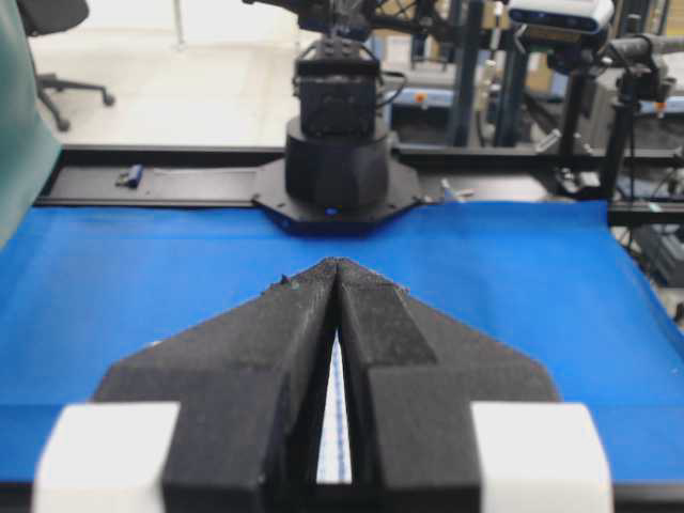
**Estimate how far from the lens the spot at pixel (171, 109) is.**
Roughly 341.2 cm.

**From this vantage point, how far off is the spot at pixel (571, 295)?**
Roughly 67.3 cm.

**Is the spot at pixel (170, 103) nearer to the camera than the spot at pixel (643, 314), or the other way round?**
The spot at pixel (643, 314).

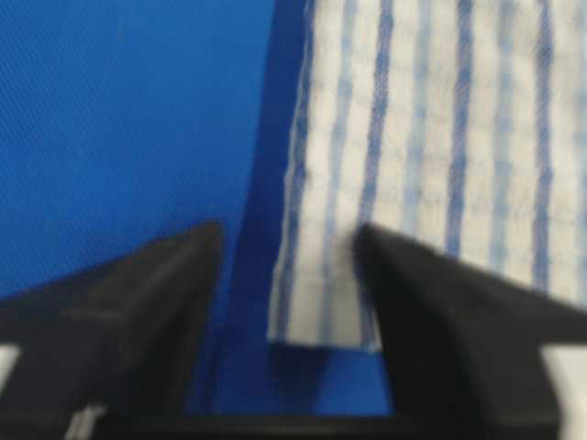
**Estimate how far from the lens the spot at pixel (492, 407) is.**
Roughly 8.5 cm.

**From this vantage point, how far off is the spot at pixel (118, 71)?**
Roughly 16.6 cm.

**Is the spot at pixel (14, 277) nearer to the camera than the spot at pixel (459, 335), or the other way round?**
The spot at pixel (459, 335).

